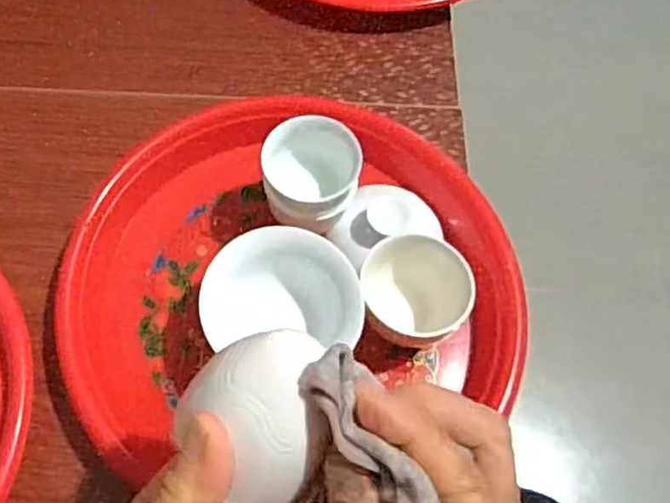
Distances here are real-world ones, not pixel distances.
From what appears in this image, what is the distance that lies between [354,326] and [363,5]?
0.27 metres

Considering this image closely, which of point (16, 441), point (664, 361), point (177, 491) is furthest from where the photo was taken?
point (664, 361)

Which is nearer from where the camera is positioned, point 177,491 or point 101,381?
point 177,491

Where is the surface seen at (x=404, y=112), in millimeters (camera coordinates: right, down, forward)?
(47, -99, 474)

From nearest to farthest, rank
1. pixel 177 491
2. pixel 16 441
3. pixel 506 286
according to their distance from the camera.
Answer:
pixel 177 491 < pixel 16 441 < pixel 506 286

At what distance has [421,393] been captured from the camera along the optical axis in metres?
0.26

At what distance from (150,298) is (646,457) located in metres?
0.81

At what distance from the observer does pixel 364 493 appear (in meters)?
0.23

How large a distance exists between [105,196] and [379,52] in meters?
0.23

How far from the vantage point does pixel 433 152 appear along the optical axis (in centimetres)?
41.8

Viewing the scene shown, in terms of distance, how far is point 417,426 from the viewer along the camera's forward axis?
234 millimetres

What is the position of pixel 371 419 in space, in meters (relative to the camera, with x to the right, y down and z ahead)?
(0.010, 0.054, 0.234)

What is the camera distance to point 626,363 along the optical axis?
104.3cm

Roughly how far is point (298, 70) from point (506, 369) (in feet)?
0.81

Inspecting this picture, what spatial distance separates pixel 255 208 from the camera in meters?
0.43

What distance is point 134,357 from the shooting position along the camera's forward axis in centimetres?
38.0

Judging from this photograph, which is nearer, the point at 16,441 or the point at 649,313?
the point at 16,441

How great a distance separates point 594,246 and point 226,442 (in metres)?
0.95

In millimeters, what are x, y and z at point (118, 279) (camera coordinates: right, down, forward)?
(-132, 17, 396)

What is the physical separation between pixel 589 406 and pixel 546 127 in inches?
16.71

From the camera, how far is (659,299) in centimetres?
103.0

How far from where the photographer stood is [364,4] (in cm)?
50.0
